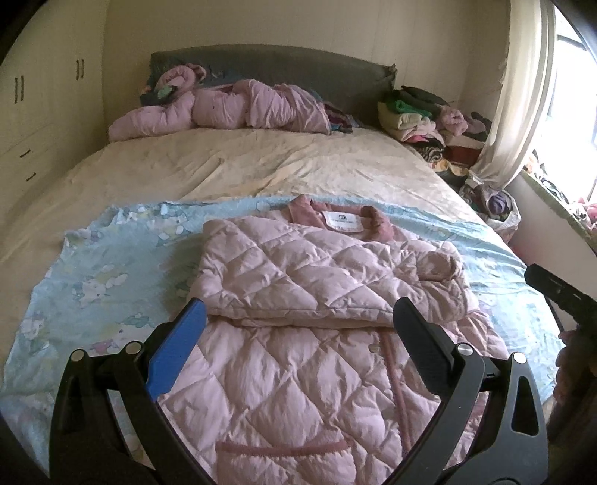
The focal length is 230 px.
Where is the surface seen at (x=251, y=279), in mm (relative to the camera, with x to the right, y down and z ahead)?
(-62, 55, 301)

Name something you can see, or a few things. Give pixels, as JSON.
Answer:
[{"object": "curtain", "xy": [519, 112]}]

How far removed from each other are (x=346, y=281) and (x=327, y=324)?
0.210 ft

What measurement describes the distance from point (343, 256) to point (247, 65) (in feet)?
6.017

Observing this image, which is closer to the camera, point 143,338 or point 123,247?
point 143,338

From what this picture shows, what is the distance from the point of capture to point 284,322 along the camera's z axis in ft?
0.921

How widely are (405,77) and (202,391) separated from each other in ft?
8.429

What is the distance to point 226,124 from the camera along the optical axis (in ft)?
3.700

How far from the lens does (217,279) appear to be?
30.4cm

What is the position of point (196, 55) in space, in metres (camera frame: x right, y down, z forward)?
(-0.841, -1.519, 1.302)

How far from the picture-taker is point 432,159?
139.3cm

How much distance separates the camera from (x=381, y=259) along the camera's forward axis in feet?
1.172

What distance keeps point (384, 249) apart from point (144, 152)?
1.048m

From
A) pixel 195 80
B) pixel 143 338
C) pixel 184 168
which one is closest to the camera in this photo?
pixel 143 338

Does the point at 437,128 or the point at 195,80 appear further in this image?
the point at 437,128

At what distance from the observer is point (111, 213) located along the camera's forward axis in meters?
0.458

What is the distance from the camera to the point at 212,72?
1.341m

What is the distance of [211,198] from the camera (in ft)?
1.831
